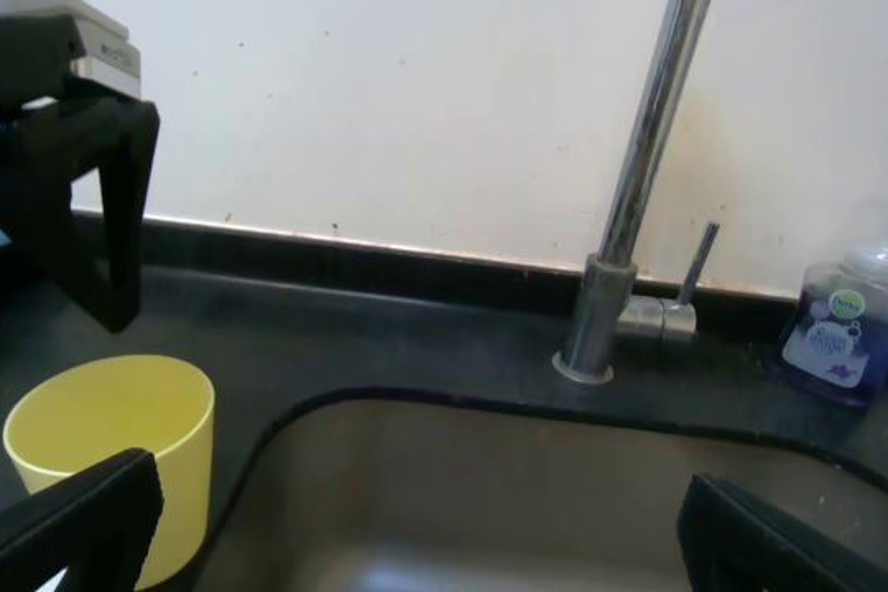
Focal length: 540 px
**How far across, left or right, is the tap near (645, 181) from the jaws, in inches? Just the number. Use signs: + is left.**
-5.8

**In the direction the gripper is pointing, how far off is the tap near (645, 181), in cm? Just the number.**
29.1

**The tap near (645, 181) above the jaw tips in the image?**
yes

